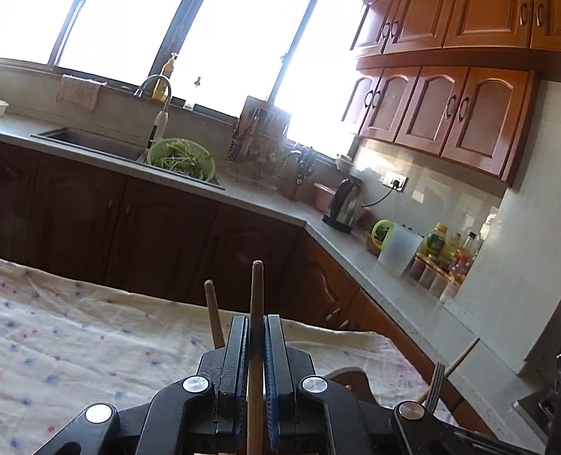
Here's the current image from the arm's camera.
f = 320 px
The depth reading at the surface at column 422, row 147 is 1.16 m.
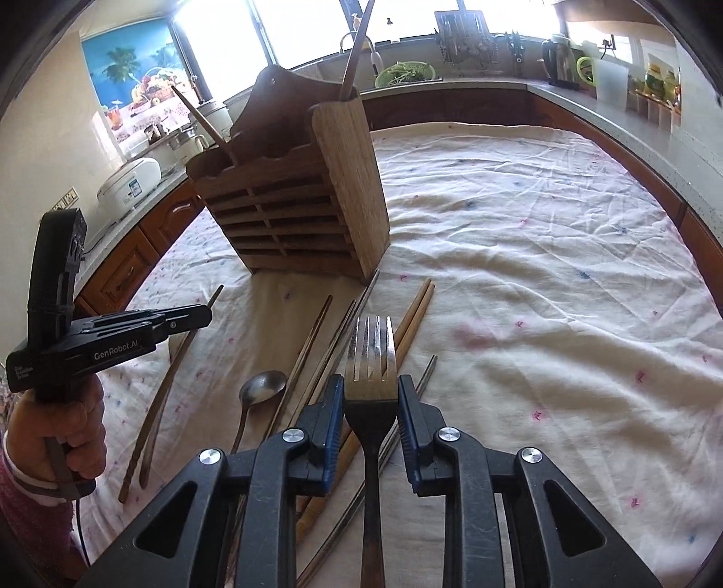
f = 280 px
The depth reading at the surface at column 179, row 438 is 0.17 m.
